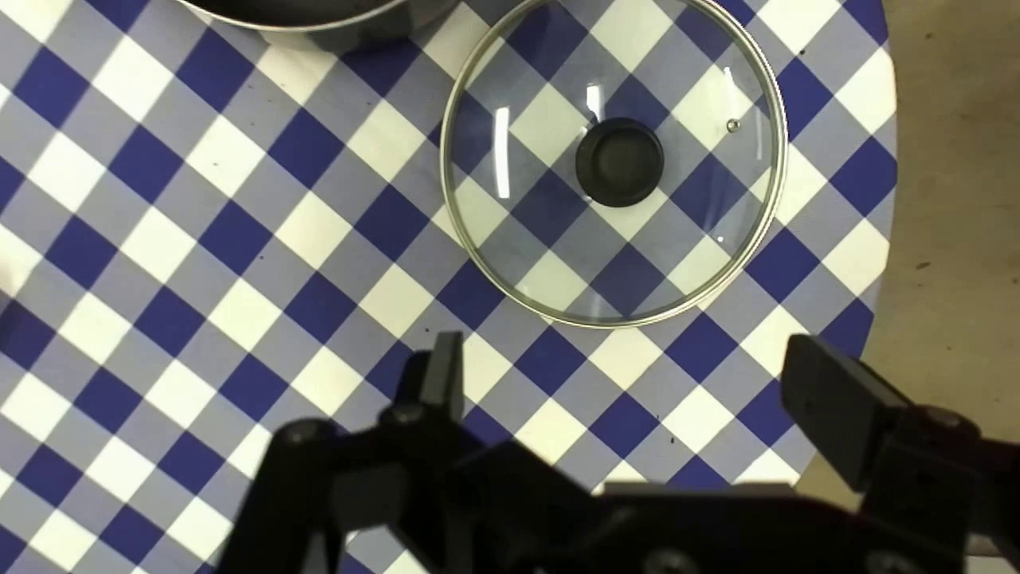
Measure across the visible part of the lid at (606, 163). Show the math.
True size: about 24.7 cm
Opposite edges: (441, 163), (785, 163)
Size in pixels = 785 - 441 = 344 px
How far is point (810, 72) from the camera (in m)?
0.414
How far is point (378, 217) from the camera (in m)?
0.434
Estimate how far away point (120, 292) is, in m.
0.447
